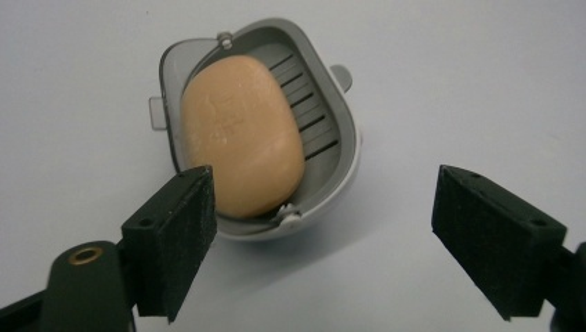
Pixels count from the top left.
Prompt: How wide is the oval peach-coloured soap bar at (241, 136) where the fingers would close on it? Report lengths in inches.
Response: Just about 2.1in.

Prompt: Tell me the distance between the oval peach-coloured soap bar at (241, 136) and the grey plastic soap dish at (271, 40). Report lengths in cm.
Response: Estimated: 8.2cm.

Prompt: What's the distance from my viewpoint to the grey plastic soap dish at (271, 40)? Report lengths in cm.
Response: About 18.6cm from the camera.

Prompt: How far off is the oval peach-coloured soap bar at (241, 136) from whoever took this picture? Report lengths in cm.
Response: It's about 13.7cm away.

